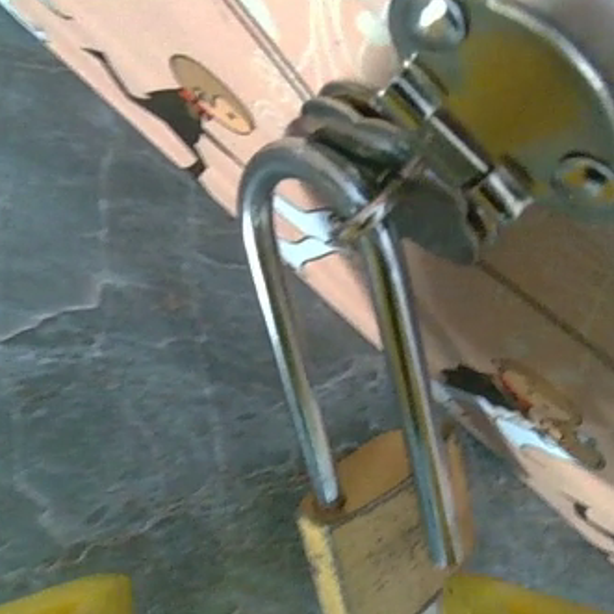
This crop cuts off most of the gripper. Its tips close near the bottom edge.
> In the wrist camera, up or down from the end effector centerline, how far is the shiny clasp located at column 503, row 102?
Aligning the fingers with the shiny clasp located at column 503, row 102, as seen in the wrist camera, takes a vertical move of 6.5 cm up.
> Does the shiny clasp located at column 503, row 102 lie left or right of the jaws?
With the gripper as reference, the shiny clasp located at column 503, row 102 sits to the right.
